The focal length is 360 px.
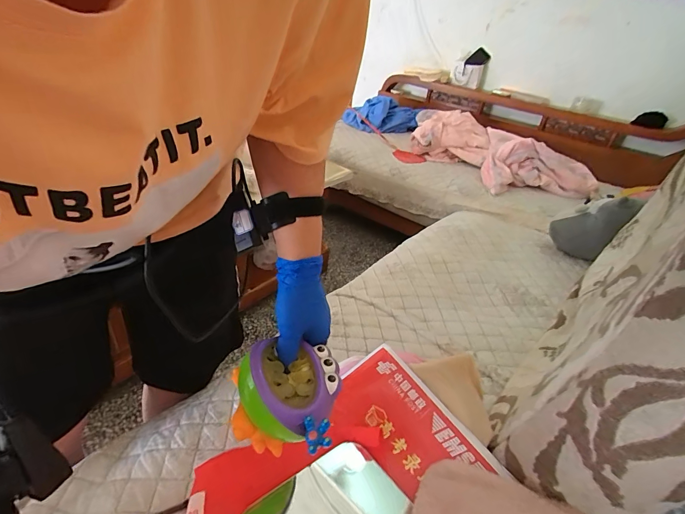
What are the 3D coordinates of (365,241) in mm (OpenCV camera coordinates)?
(106, -69, 1646)

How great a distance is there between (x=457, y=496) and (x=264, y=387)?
25.0cm

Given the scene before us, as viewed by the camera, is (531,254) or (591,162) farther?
(591,162)

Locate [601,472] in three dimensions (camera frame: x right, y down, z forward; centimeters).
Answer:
(24.8, 20.6, 34.7)

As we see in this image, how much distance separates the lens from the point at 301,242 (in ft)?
1.30

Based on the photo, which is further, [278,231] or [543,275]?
[543,275]

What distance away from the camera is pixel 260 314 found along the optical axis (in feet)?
4.11

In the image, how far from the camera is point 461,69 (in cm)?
195.5

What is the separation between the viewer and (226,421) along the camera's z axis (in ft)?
1.71

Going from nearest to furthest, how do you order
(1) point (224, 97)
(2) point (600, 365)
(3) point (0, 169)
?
1. (3) point (0, 169)
2. (1) point (224, 97)
3. (2) point (600, 365)

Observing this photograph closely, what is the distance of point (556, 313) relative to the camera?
0.83m

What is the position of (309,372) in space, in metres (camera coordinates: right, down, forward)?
(-0.035, 0.125, 0.390)

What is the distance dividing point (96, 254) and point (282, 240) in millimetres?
199

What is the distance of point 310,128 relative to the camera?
1.140 feet

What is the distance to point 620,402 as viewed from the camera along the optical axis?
1.055 ft

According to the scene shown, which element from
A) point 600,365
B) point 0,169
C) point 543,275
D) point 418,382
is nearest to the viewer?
point 0,169

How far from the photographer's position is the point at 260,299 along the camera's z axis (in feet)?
4.32

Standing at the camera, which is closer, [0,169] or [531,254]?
[0,169]

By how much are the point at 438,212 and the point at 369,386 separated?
945 millimetres

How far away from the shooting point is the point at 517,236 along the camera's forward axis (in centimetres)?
110.4

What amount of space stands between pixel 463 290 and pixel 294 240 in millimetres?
583

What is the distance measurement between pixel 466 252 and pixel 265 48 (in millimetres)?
845

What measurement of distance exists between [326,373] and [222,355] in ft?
1.15
